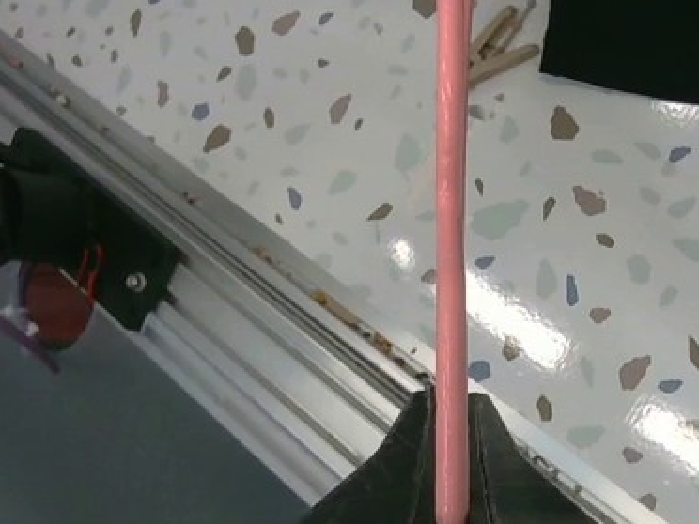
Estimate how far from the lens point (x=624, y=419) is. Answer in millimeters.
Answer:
355 mm.
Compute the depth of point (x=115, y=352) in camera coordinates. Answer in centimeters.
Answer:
Point (x=115, y=352) sits about 56.4 cm away.
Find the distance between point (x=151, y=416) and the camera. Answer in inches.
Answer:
Point (x=151, y=416) sits about 21.2 in away.
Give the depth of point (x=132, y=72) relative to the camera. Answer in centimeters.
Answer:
I'd estimate 58.0 cm.
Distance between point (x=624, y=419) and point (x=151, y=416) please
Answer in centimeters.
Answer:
Looks like 33.4 cm.
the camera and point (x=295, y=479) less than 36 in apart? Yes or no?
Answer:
Yes.
